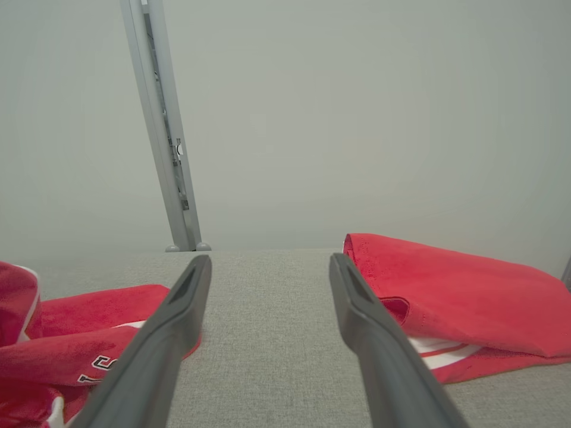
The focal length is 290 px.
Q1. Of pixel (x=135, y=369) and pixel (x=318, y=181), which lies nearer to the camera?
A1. pixel (x=135, y=369)

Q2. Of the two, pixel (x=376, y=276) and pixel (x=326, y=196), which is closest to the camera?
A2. pixel (x=376, y=276)

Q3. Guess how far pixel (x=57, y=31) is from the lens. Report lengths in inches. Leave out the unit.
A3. 22.1

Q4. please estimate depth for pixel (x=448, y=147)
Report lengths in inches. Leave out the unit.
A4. 25.3

